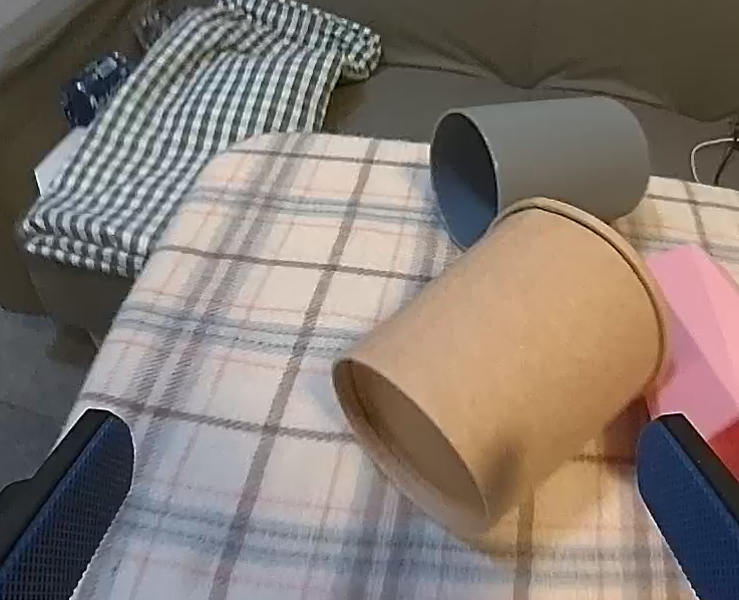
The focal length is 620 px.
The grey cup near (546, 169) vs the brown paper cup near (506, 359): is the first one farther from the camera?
yep
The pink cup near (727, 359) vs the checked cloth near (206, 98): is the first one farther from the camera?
nope
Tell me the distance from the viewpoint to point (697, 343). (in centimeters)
20.1 cm
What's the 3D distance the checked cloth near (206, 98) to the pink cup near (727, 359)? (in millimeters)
655 mm
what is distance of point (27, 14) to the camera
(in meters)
0.691 m
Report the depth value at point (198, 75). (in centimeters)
72.9 cm
